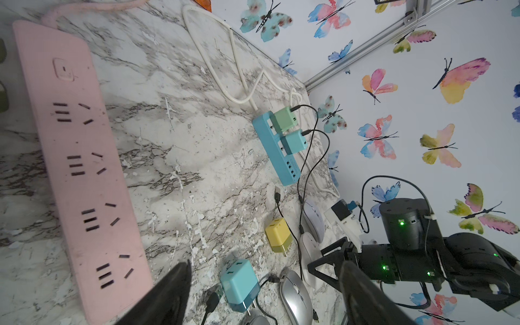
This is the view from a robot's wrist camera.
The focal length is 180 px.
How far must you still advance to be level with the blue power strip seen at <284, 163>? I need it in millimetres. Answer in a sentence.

In the pointing direction, the distance still to close between the jaws and the blue power strip seen at <284, 163> is 294mm.

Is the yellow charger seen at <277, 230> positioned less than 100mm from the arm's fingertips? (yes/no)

No

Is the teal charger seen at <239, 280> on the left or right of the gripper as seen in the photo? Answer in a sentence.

Horizontally, the teal charger seen at <239, 280> is offset from the gripper to the left.

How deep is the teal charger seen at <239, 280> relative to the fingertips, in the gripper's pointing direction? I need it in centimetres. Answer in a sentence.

Looking down the gripper's axis, the fingertips are behind the teal charger seen at <239, 280> by 8.2cm.

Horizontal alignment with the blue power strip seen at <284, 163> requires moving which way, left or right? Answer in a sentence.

Horizontally, the blue power strip seen at <284, 163> is offset from the gripper to the right.

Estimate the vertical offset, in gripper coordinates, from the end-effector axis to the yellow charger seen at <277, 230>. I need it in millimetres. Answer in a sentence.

In the tool frame, the vertical correction needed to align with the yellow charger seen at <277, 230> is 150mm down.

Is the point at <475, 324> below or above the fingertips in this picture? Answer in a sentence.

The point at <475, 324> appears below the fingertips in the picture.

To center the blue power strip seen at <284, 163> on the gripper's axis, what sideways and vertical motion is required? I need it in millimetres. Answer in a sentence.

The sideways and vertical offset from the gripper's axis to the blue power strip seen at <284, 163> is 48mm right and 87mm down.

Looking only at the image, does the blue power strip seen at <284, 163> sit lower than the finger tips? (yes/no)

No.

